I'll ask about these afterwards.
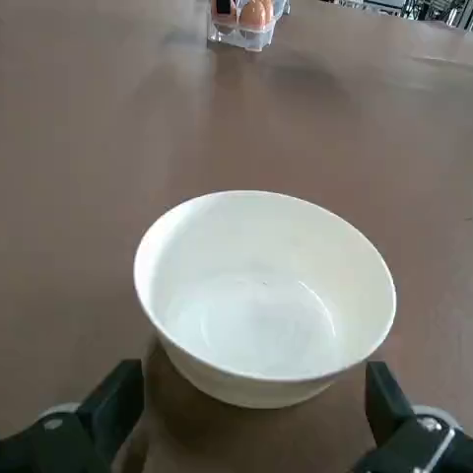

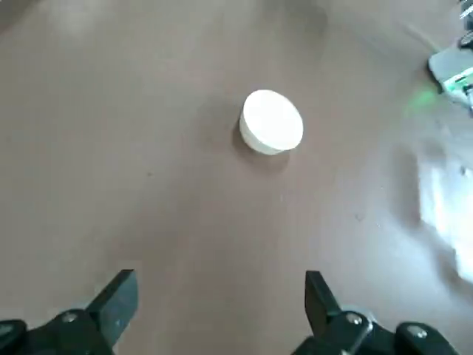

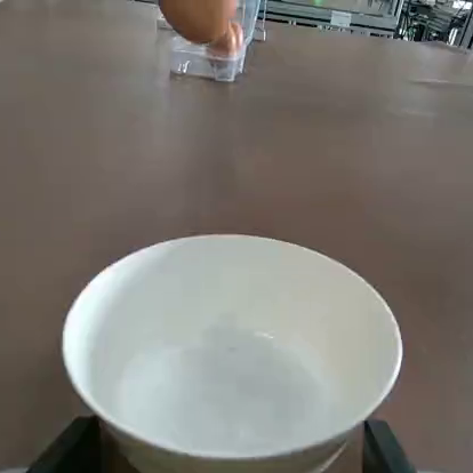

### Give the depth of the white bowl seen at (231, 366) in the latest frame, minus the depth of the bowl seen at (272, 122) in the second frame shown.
-0.320 metres

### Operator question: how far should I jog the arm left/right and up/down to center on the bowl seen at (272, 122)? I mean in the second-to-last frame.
Right by 0.064 metres / up by 0.110 metres

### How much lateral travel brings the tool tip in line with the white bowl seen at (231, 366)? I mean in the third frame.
Left by 0.003 metres

